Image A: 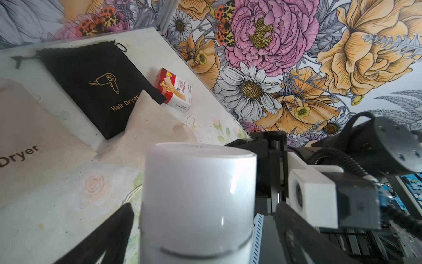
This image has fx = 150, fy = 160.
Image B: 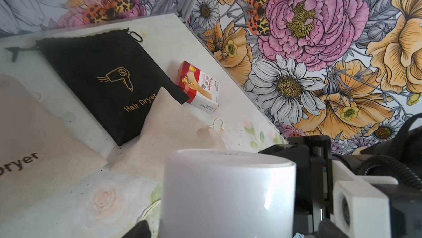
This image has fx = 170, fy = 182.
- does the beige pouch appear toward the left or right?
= left
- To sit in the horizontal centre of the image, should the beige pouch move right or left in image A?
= right
